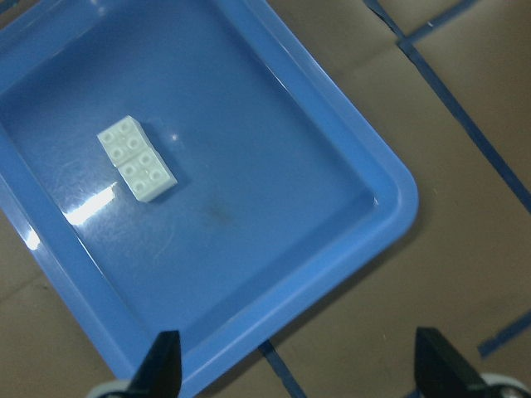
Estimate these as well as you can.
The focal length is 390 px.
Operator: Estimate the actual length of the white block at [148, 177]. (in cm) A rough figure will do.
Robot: 7 cm
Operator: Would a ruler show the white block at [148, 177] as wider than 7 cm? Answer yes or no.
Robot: No
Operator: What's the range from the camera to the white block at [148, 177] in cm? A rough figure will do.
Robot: 31 cm
